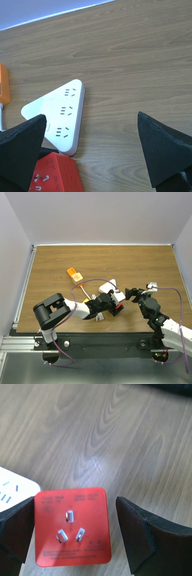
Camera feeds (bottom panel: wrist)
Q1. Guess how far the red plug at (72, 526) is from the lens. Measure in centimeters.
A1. 12 cm

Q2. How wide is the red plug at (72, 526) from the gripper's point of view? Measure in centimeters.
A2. 6 cm

